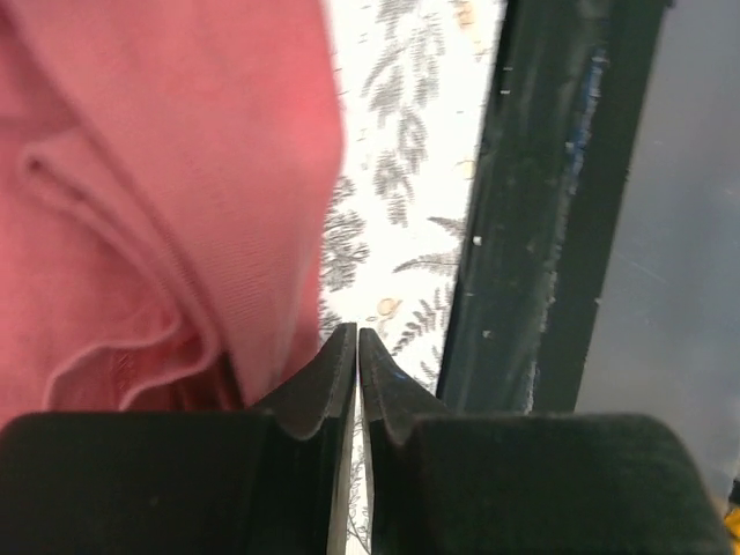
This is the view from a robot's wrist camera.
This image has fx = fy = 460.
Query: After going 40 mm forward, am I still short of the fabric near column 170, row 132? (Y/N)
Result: N
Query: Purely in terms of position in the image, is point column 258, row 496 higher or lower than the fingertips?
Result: lower
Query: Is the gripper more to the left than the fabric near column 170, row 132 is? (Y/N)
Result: N
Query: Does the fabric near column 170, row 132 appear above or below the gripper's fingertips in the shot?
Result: above
